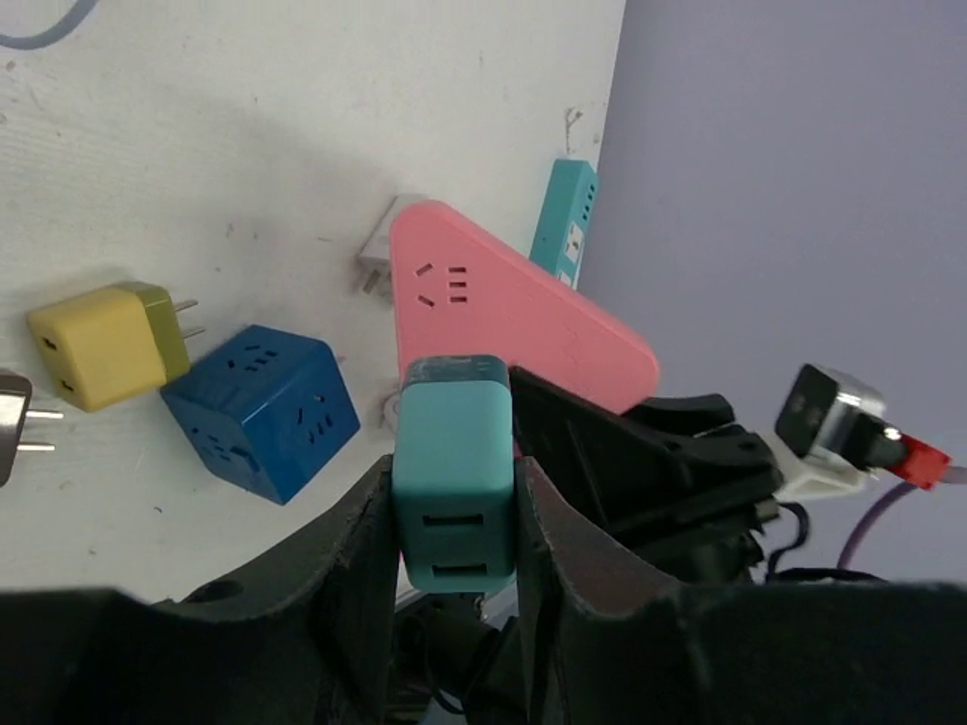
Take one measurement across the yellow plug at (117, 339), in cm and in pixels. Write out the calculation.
True span ≈ 4.4 cm
Endpoints: (99, 289), (137, 394)
Span in the image = √((137 - 99)² + (394 - 289)²) = 112 px
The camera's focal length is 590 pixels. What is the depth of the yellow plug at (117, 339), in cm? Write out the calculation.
Distance = focal length × true span / span in the image = 590 × 4.4 / 112 = 23.2 cm
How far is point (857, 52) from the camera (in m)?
0.603
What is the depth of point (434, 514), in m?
0.121
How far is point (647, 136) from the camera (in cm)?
70.4
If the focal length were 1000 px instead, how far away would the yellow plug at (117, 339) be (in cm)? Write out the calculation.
Distance = focal length × true span / span in the image = 1000 × 4.4 / 112 = 39.3 cm
